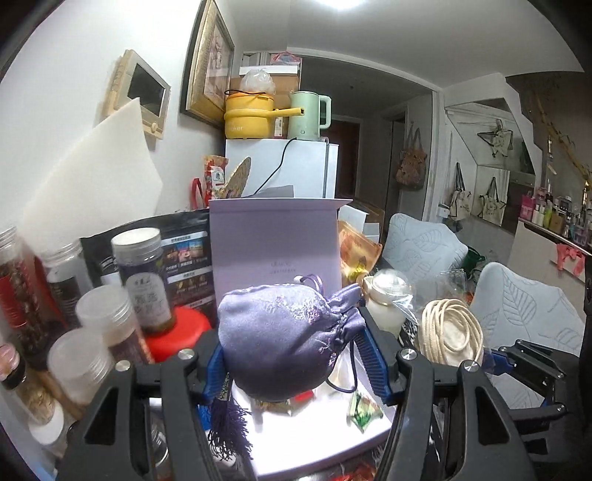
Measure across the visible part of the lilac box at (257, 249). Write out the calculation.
True size: about 21.7 cm
Endpoints: (211, 252), (338, 245)
Apparent size = sqrt((338 - 211)^2 + (252 - 245)^2) = 127 px
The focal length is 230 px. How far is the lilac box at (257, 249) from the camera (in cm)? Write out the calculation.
Distance from the camera = focal length * true size / apparent size = 230 * 21.7 / 127 = 39.3 cm
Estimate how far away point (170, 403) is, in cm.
4.8
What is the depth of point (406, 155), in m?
2.005
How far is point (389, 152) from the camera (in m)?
2.812
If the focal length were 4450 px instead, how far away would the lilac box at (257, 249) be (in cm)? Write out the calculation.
Distance from the camera = focal length * true size / apparent size = 4450 * 21.7 / 127 = 760.4 cm
